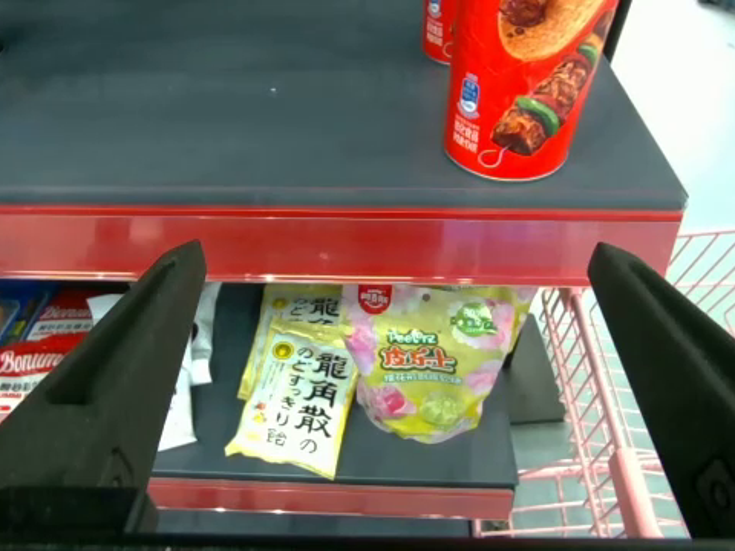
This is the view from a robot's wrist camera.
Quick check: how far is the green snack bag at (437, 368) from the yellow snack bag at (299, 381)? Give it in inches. ~7.5 in
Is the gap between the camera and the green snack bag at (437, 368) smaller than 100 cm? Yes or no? yes
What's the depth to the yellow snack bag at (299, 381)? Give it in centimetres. It's roughly 62.0 cm from the lens.
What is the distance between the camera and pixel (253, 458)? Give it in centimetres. The depth is 58.6 cm.
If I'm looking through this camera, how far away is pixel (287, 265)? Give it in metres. Depth: 0.261 m.
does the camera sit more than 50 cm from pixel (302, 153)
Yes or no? no
